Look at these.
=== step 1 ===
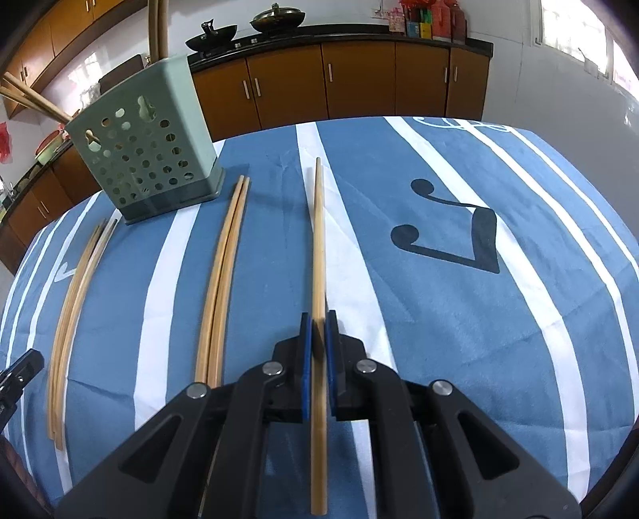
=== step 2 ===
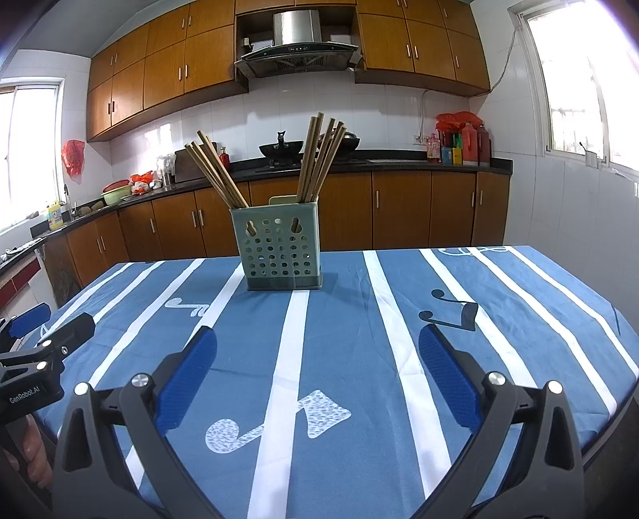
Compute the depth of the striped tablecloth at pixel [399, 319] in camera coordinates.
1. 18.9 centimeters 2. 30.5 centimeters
2
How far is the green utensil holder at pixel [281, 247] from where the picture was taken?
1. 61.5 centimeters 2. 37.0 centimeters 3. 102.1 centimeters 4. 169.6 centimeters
2
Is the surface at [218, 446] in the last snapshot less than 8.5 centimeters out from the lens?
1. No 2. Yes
1
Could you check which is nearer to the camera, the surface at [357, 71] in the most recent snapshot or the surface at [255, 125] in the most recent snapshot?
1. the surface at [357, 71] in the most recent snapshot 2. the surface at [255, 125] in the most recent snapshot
1
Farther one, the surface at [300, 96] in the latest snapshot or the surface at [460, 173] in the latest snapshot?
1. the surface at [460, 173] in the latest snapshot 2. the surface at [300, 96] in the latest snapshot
2
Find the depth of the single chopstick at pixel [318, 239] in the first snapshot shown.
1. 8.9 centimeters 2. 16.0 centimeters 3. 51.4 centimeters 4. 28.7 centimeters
2
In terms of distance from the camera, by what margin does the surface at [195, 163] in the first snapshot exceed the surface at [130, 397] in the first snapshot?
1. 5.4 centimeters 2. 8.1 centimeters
2
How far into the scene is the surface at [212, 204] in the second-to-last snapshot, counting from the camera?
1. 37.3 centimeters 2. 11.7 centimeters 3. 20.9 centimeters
3
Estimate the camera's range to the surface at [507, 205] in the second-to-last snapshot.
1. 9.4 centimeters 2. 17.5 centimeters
2
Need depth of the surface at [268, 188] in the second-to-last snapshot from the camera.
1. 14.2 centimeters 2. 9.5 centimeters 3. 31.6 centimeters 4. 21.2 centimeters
4
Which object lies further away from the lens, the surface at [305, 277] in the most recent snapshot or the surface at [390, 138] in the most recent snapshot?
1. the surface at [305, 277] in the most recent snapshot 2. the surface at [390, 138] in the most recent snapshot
2
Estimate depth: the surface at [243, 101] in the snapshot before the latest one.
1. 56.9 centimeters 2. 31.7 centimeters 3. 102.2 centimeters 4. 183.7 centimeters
3
